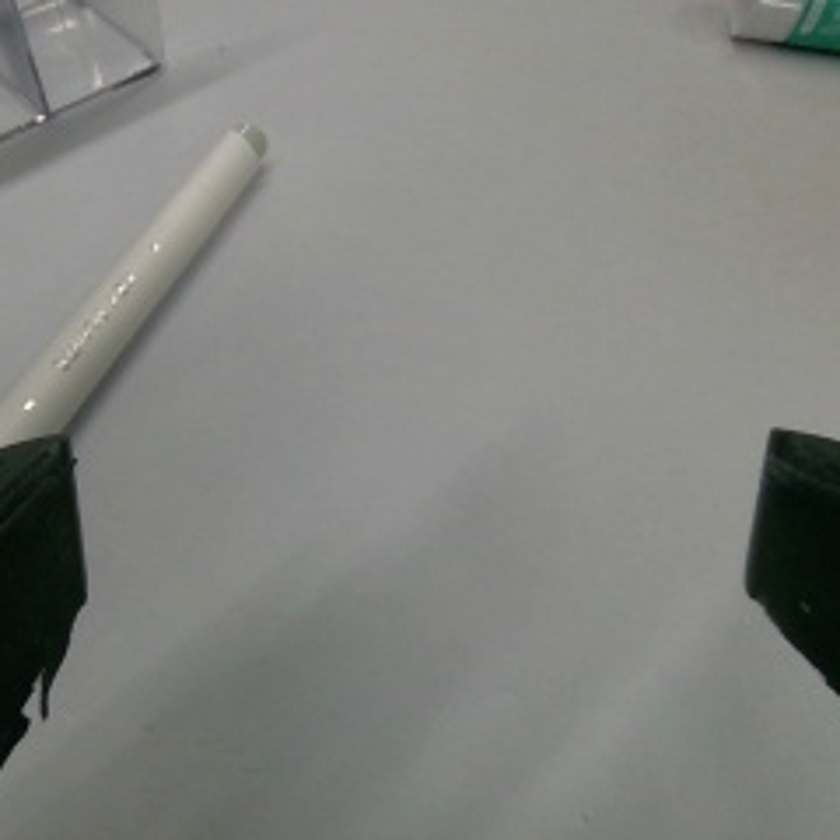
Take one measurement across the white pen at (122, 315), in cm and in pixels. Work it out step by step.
Actual span ~ 1.2 cm
Edges: (95, 293), (139, 329)
Span in the image = sqrt((139 - 95)**2 + (329 - 293)**2) = 57 px
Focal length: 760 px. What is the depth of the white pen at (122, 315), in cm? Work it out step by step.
Distance = focal length * actual span / span in the image = 760 * 1.2 / 57 = 16.0 cm
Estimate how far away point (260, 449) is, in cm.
15.6
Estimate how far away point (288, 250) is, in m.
0.189
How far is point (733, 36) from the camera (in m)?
0.250
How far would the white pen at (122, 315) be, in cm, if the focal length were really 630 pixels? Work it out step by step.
Distance = focal length * actual span / span in the image = 630 * 1.2 / 57 = 13.3 cm
